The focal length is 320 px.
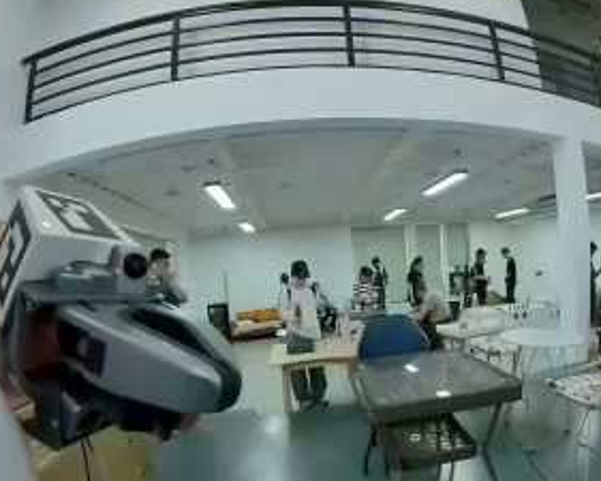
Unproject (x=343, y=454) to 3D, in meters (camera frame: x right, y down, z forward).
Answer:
(0.253, 1.382, 1.785)

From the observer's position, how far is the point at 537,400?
1.946m

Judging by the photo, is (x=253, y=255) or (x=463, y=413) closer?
(x=463, y=413)

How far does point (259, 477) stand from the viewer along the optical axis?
5.385 ft

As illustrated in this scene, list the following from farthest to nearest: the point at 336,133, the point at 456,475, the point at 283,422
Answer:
1. the point at 336,133
2. the point at 283,422
3. the point at 456,475

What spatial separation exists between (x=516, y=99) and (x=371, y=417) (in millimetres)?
3369

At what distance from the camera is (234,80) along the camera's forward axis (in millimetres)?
2781

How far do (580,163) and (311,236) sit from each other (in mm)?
4048

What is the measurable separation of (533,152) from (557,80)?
1.197 m

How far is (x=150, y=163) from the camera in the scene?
12.614 ft

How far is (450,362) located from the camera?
134.3cm

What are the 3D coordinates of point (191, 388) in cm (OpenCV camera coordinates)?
(-5.0, 6.2, 13.0)

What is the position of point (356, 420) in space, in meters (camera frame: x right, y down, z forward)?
(0.426, 1.425, 2.285)

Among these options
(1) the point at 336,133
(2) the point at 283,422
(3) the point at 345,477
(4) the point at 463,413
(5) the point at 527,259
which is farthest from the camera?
(5) the point at 527,259

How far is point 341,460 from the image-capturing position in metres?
1.713

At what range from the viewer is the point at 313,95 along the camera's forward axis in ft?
9.125

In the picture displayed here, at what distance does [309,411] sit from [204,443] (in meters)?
0.960

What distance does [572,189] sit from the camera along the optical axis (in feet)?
9.140

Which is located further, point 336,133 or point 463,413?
point 336,133

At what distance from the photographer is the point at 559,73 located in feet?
10.248

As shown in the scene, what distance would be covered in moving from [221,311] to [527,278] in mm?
5482

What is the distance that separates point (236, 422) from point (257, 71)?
3.035 metres

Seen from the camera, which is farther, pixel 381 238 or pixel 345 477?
pixel 381 238
